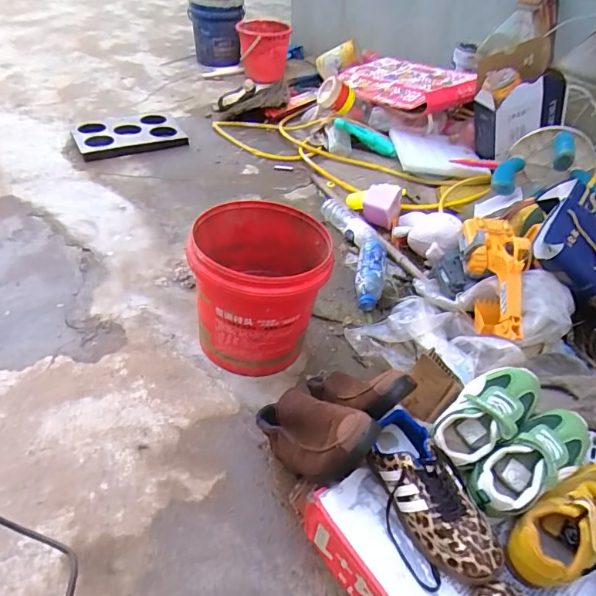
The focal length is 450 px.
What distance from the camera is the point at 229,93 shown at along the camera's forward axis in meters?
1.852

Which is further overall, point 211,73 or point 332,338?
point 211,73

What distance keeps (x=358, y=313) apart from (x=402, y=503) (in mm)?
535

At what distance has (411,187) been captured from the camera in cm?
147.4

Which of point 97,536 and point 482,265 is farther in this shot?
point 482,265

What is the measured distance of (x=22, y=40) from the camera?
227.6cm

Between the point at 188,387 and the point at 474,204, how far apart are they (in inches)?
37.86

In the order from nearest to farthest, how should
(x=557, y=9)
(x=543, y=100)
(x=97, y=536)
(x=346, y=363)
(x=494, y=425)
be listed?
(x=494, y=425), (x=97, y=536), (x=346, y=363), (x=543, y=100), (x=557, y=9)

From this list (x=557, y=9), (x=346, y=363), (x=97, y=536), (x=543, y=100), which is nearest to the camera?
(x=97, y=536)

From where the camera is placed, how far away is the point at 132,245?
1.177 metres

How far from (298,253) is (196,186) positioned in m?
0.591

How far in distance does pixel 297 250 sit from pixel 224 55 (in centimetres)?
163.0

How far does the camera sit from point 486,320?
936mm

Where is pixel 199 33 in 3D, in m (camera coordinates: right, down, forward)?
(-0.482, -1.296, 2.186)

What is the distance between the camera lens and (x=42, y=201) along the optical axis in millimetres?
1281

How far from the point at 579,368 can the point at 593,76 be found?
111.8cm

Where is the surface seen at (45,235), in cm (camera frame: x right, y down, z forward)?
(-65.9, -16.2, 116.2)

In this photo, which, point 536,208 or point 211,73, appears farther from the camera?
point 211,73

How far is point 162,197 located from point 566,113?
50.61 inches

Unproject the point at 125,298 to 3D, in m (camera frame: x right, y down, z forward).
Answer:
(-0.394, 0.001, 1.020)

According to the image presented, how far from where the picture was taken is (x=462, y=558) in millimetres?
514

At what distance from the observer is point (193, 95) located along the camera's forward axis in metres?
1.927

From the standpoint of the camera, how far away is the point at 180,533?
0.683 m
